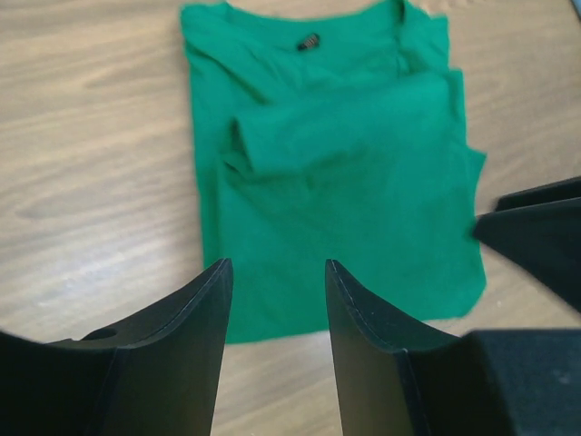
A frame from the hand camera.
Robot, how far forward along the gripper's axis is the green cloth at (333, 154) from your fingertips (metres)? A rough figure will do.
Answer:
Estimated 0.12 m.
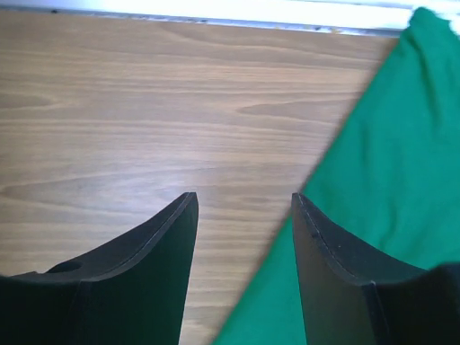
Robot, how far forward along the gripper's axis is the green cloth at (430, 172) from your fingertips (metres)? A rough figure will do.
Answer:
Estimated 0.09 m.
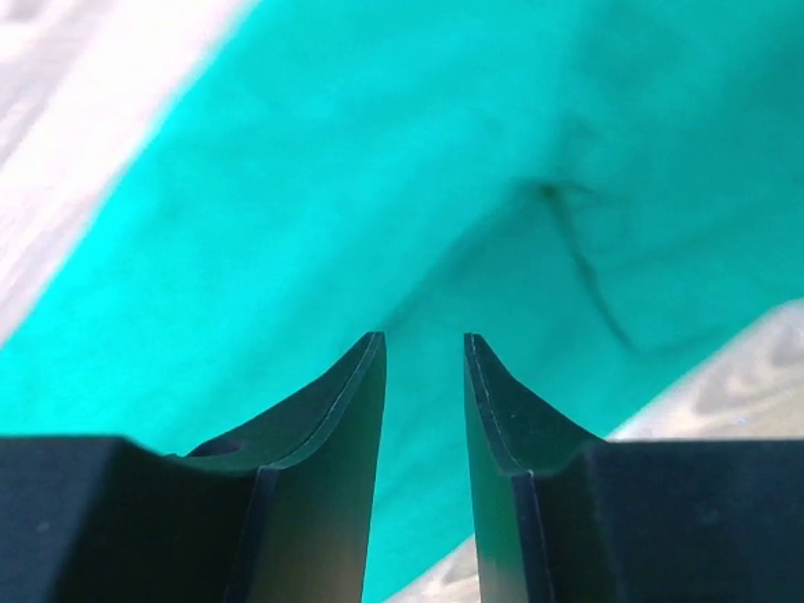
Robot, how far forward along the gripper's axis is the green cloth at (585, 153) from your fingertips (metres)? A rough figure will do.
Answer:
Estimated 0.06 m.
